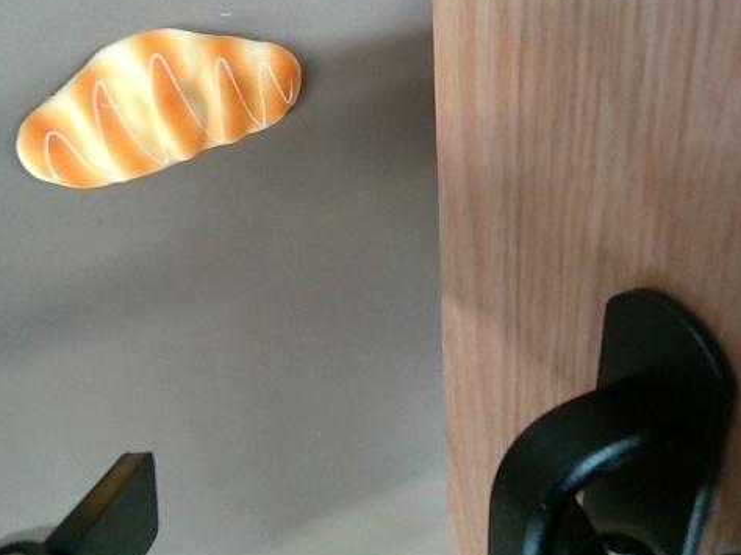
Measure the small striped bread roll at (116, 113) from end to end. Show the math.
Real size ~ 13.4 cm
Opposite edges: (18, 151), (285, 49)
Size in pixels = sqrt((285 - 18)**2 + (151 - 49)**2) = 286 px
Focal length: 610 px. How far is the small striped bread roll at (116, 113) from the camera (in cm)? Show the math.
Depth = focal length * real size / size in pixels = 610 * 13.4 / 286 = 28.6 cm
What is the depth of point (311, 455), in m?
0.441
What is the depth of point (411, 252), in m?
0.404
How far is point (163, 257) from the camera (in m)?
0.346
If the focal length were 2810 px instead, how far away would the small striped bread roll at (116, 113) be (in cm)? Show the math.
Depth = focal length * real size / size in pixels = 2810 * 13.4 / 286 = 131.7 cm
